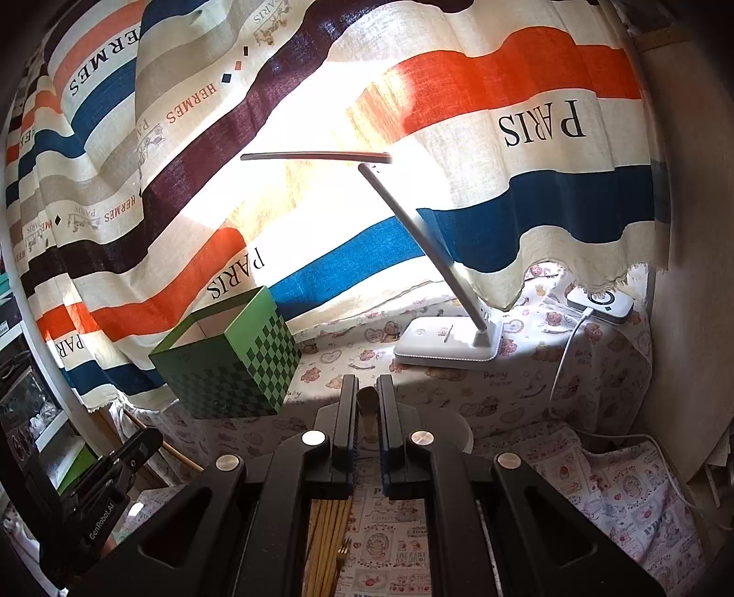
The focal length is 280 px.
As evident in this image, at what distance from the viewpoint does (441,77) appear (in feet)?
0.549

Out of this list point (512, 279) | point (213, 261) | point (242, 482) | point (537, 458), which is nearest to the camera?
point (242, 482)

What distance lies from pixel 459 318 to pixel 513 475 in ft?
1.056

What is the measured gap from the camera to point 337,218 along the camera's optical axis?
354mm

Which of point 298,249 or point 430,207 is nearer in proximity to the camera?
point 430,207

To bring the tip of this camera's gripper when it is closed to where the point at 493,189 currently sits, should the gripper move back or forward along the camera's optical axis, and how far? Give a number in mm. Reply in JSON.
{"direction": "forward", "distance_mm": 82}

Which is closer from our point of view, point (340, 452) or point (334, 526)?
point (340, 452)

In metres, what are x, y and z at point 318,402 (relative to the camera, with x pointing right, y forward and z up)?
(-0.064, 0.349, -0.120)

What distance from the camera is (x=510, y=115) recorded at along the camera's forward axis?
21.7 centimetres

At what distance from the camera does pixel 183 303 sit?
0.380 m

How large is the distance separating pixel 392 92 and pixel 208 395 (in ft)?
1.369

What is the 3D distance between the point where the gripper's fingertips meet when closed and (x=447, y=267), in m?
0.190

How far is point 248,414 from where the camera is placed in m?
0.346

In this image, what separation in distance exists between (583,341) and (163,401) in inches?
27.66

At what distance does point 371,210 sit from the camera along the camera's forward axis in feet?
1.120

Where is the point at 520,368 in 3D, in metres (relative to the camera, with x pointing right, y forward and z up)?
(0.184, 0.297, -0.070)

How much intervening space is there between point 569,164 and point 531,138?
69 mm

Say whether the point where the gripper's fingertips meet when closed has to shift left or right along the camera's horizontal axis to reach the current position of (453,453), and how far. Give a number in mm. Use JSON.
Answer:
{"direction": "right", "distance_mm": 22}

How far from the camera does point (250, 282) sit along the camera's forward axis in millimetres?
426

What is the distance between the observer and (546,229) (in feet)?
0.887

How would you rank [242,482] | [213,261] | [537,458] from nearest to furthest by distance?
1. [242,482]
2. [537,458]
3. [213,261]

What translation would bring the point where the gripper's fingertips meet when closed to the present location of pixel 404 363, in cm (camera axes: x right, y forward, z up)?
(4.6, 21.7, -3.1)

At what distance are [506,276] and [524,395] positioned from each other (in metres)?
0.174

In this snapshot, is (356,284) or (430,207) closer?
(430,207)

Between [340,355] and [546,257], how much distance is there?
1.042 feet

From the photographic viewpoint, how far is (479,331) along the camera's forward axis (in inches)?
11.82

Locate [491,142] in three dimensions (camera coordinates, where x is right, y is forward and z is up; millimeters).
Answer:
(110, 199, 148)
